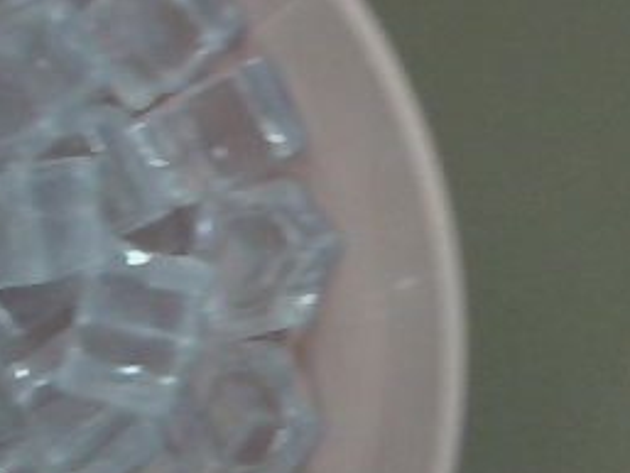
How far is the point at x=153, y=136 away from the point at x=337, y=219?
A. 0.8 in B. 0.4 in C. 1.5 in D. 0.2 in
C

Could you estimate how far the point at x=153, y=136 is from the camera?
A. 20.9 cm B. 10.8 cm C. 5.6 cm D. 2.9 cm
A

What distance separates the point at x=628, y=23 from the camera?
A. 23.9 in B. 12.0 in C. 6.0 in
B

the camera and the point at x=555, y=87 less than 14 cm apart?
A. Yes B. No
B

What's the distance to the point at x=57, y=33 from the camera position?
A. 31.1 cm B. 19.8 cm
B

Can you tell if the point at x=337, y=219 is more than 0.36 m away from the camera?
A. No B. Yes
A

